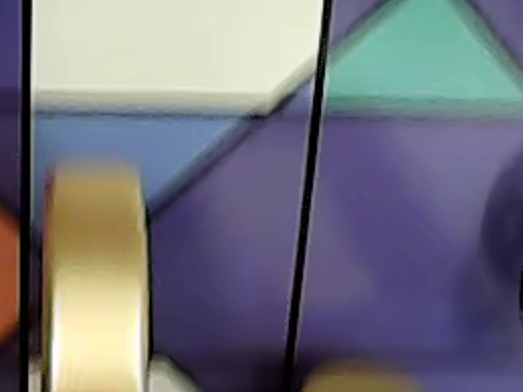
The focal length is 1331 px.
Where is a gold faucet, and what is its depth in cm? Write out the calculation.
Pixel: (99, 289)
Opposite edges: (43, 287), (148, 287)
Size in pixels = 148 − 43 = 105 px
Physical size ≈ 1.5 cm
Distance = focal length × physical size ÷ size in pixels = 1331 × 1.5 ÷ 105 = 19.0 cm
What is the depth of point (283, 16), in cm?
25.2
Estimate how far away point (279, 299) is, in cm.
28.1
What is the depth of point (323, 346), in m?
0.288
